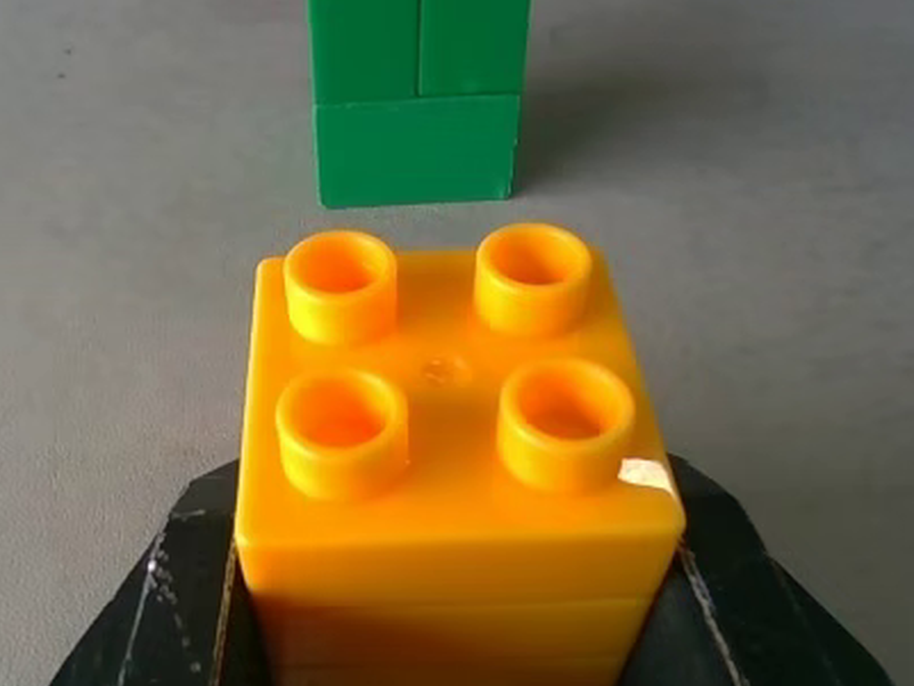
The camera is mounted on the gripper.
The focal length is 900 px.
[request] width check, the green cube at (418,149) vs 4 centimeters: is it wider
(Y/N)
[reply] N
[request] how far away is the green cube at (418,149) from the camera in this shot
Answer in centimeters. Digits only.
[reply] 14.0
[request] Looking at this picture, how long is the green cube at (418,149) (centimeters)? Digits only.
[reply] 3.1
